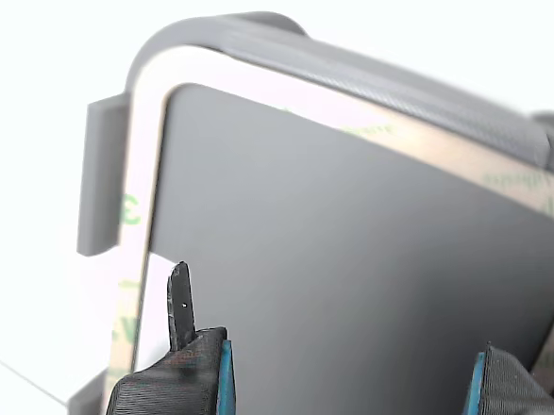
the surface at [383, 0] vs the surface at [335, 71] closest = surface at [335, 71]
depth order the surface at [322, 9] vs the surface at [248, 121] - farther = surface at [322, 9]
distance camera to the surface at [102, 223] (centimetres) = 21.8
distance the surface at [383, 0] to the surface at [403, 223] (centimetres) = 8.3
the surface at [223, 106] camera distance (centimetres) = 20.0
